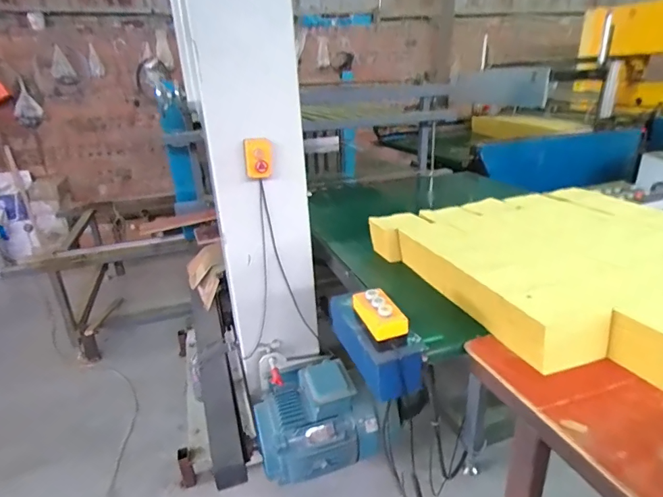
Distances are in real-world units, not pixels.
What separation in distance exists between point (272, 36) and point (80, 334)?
1679mm

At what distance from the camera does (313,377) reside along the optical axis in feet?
4.62

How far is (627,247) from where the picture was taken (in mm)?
1093

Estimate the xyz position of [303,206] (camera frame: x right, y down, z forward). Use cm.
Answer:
(-9.4, -13.9, 142.3)

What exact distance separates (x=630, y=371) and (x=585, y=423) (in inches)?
7.42

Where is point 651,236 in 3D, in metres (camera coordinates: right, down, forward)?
(0.857, -0.033, 1.136)

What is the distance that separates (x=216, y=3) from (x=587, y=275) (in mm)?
1173

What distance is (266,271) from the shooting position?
55.62 inches

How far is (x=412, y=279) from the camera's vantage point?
1.25 metres

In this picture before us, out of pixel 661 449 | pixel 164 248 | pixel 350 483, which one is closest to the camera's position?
pixel 661 449

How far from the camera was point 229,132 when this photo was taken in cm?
127.6

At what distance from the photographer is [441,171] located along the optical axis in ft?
8.13

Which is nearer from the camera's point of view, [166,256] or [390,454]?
[390,454]

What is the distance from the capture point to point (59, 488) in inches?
59.32

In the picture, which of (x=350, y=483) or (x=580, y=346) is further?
(x=350, y=483)

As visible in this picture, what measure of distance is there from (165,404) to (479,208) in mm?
1482

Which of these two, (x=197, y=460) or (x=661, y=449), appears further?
(x=197, y=460)

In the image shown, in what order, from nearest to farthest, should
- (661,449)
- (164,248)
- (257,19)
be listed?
1. (661,449)
2. (257,19)
3. (164,248)

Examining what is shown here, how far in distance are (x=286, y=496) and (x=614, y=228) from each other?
133.9 cm

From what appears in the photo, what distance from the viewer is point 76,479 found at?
1.52 m

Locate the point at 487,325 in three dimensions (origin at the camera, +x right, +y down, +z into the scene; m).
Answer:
(0.359, 0.178, 0.977)

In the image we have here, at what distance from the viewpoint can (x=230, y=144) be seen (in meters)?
1.29

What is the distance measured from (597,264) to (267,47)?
107.7 centimetres
